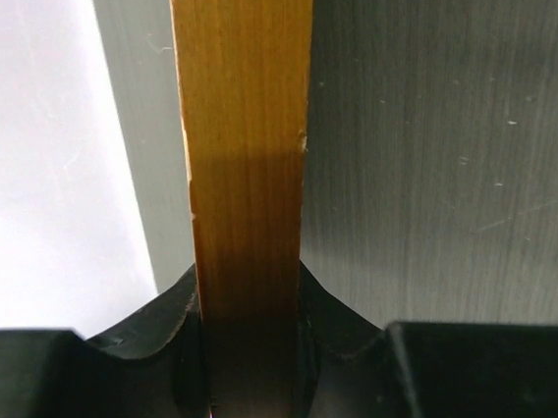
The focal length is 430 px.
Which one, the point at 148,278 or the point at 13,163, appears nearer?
the point at 13,163

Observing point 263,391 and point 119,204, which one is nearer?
point 263,391

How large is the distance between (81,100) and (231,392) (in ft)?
1.96

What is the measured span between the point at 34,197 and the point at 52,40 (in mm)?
217

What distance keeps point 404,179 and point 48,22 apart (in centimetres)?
51.4

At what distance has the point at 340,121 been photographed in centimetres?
30.4

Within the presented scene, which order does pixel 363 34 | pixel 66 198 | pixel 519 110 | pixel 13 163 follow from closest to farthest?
pixel 519 110
pixel 363 34
pixel 13 163
pixel 66 198

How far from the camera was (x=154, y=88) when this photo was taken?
0.50 m

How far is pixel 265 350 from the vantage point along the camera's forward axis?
96 mm

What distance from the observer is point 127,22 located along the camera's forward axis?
49.2 cm

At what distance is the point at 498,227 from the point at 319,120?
0.464 ft

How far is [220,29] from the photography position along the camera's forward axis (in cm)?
6.6

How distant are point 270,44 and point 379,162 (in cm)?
23.4

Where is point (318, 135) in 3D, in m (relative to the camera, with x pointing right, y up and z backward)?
(0.030, 0.056, -0.325)

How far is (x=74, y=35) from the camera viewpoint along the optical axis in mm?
564

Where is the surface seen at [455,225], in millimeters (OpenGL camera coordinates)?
(108, -10, -266)

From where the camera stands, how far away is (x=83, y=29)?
56.8cm

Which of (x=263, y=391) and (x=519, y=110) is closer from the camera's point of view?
(x=263, y=391)

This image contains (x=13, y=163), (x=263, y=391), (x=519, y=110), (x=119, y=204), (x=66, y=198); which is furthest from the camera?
(x=119, y=204)

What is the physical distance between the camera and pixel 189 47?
6.7cm

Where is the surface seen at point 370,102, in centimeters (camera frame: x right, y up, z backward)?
(6.0, 7.0, -28.1)

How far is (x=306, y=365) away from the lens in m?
0.07

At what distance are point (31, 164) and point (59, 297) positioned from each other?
0.22 meters
